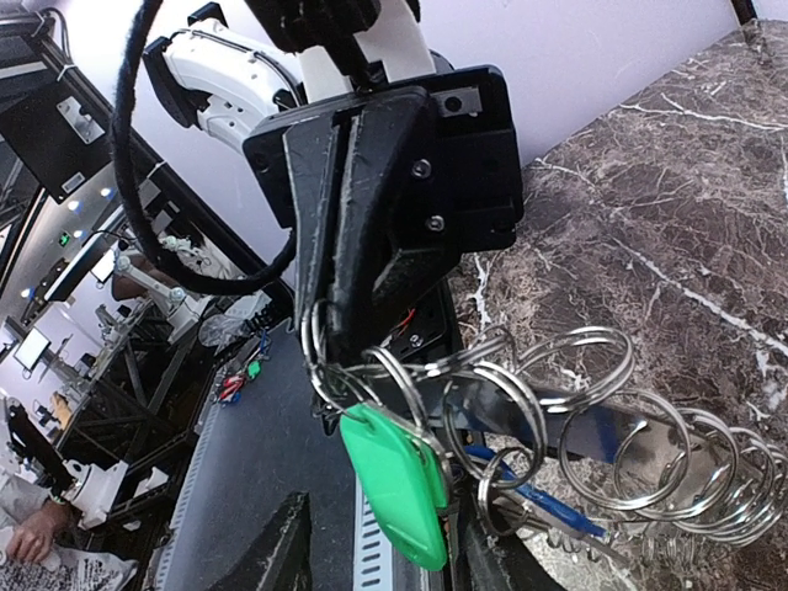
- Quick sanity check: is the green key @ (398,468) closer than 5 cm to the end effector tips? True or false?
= true
